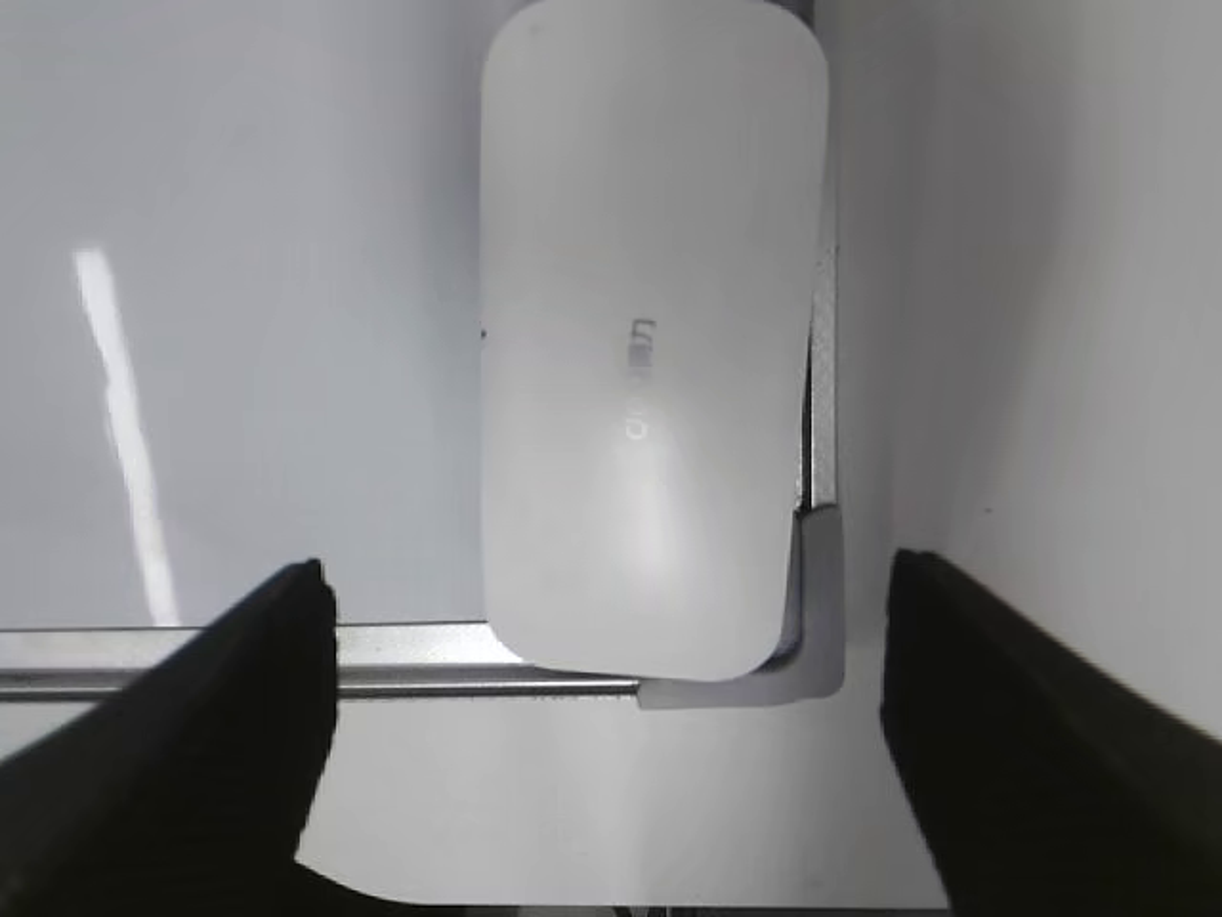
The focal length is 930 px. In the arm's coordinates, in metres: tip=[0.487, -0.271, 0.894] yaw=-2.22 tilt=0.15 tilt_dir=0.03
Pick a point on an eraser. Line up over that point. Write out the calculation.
Eraser: at (650, 323)
Spot straight below the gripper: (631, 453)
Gap right in the image ≈ 0.003 m
Gap up in the image ≈ 0.025 m
Image right, in the arm's axes = (cos(yaw), sin(yaw)) = (cos(-2.22), sin(-2.22)) = (-0.605, -0.797)
Image up, in the arm's axes = (-sin(yaw), cos(yaw)) = (0.797, -0.605)
Move = gap right * image right + gap up * image up = 0.003 * (-0.605, -0.797) + 0.025 * (0.797, -0.605) = (0.018, -0.018) m
Target = tip + move = (0.487, -0.271) + (0.018, -0.018) = (0.505, -0.289) m
Length of the move = sqrt(0.018^2 + (-0.018)^2) = 0.025 m
Lined up before moving (within 0.02 m)? 0.025 >= 0.02, so no
